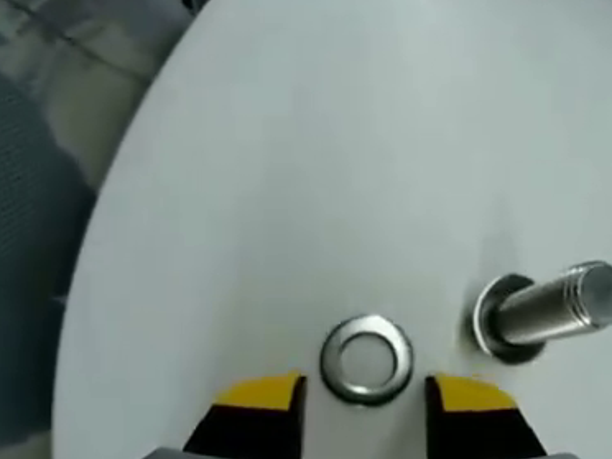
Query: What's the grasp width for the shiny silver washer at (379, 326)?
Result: Probably around 35 mm.
